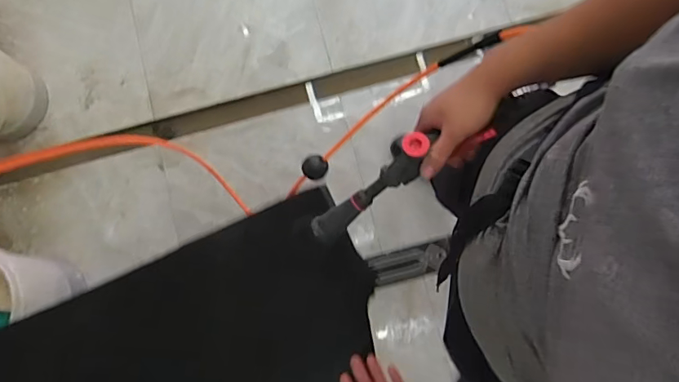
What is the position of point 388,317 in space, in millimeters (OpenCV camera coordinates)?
(147, 385, 1442)

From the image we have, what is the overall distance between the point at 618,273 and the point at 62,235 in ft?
5.196

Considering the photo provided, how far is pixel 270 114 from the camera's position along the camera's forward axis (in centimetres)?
150.1

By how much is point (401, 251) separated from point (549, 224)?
3.474 feet

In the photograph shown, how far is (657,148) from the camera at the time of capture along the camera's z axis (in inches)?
10.58

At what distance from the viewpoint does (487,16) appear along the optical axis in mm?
1526

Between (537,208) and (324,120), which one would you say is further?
(324,120)

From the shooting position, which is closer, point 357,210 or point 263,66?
point 357,210

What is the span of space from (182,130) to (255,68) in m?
0.307

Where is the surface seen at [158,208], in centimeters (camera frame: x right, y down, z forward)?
(-55.9, 5.4, 147.1)

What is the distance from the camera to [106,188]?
57.16 inches

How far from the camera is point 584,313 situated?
0.297 metres

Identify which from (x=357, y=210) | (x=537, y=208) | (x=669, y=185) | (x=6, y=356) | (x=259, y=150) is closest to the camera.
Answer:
(x=669, y=185)

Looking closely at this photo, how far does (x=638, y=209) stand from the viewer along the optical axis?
0.271m

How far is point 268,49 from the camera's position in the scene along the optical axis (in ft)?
5.098

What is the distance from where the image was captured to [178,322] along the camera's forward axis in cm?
77.9

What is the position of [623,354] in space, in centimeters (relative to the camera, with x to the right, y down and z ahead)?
(15.3, 8.8, 25.6)

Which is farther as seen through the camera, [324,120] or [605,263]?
[324,120]

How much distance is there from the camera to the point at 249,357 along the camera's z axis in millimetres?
787

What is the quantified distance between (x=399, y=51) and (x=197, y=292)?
1061mm

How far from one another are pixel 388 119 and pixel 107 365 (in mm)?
1002

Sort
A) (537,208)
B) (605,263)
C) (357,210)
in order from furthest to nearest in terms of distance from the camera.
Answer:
(357,210)
(537,208)
(605,263)

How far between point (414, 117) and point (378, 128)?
0.118 meters
